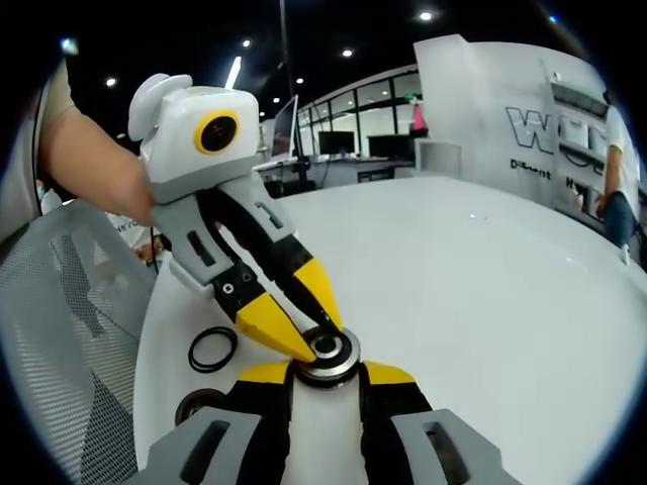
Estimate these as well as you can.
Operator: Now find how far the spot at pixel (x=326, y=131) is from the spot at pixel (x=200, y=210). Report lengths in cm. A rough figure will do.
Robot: It comes to 260 cm.
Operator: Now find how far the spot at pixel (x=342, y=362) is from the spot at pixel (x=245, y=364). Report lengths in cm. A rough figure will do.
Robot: It comes to 7 cm.
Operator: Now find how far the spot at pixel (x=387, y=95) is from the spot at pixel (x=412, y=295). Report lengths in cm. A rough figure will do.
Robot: It comes to 386 cm.
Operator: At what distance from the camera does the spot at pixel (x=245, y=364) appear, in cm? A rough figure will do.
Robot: The depth is 13 cm.
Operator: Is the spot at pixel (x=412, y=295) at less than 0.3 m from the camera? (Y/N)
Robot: Y
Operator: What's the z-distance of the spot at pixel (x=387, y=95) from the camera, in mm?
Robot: The depth is 2730 mm.
